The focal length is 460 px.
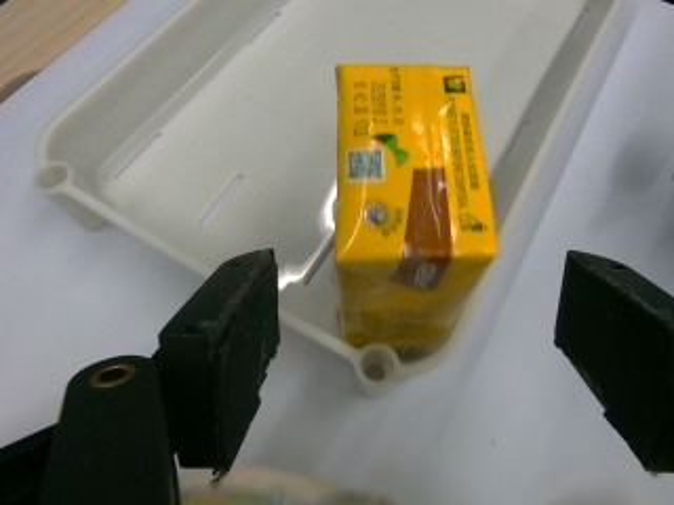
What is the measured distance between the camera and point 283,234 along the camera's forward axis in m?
0.23

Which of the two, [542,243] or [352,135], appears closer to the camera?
[352,135]

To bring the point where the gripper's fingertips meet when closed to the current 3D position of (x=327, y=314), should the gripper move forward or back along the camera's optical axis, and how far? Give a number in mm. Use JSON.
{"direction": "forward", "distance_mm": 104}

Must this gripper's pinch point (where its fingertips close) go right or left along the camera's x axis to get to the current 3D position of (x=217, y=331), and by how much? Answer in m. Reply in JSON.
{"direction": "left", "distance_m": 0.038}

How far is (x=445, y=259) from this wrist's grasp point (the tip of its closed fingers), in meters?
0.009

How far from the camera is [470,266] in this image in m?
0.11

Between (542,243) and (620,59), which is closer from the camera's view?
(542,243)

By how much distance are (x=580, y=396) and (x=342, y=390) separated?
4.19 inches

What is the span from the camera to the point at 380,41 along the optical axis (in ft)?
0.94

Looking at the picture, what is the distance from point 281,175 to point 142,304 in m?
0.09

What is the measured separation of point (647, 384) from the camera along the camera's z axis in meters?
0.07

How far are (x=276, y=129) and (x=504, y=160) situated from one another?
0.13 meters

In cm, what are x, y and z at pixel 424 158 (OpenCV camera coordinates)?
(2.3, -2.4, 11.7)

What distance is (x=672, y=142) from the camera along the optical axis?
249mm

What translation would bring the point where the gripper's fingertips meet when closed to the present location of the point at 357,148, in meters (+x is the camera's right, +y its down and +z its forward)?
(-0.015, -0.034, 0.006)

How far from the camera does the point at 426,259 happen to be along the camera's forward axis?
0.355 ft

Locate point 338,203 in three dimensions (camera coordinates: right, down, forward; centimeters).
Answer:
(0.1, -1.2, 11.4)

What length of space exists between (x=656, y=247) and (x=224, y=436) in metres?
0.24

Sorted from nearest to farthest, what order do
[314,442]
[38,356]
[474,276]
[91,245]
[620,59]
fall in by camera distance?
1. [474,276]
2. [314,442]
3. [38,356]
4. [91,245]
5. [620,59]

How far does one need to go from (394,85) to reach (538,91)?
17.8cm

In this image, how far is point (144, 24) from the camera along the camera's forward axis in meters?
0.30

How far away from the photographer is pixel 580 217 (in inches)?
9.12

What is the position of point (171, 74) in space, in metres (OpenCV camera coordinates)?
(-0.092, -0.100, 0.264)

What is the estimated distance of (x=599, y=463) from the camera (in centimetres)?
18.3

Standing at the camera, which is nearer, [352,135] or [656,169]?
[352,135]

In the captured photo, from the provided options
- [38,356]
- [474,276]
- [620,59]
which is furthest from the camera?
[620,59]

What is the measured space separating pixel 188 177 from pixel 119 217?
2.31 inches
